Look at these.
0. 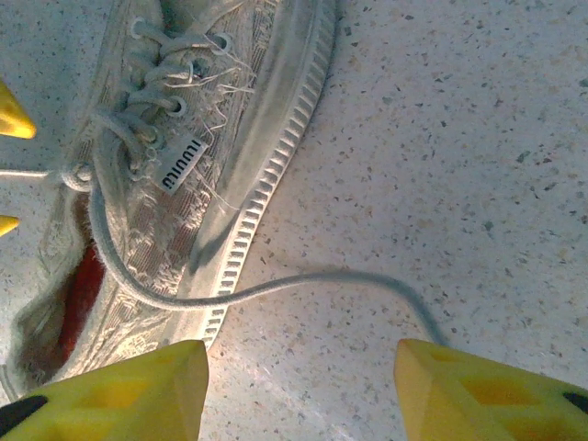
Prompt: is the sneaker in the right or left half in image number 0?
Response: Left.

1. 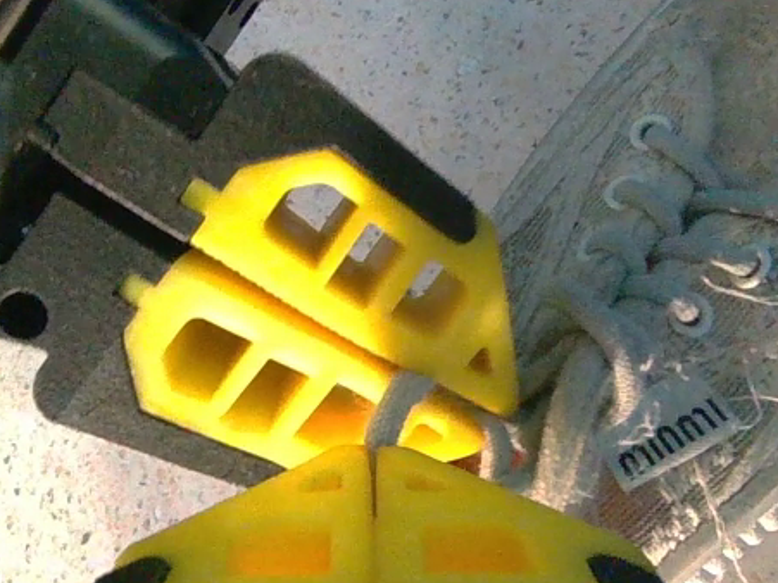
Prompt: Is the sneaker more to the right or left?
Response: Right.

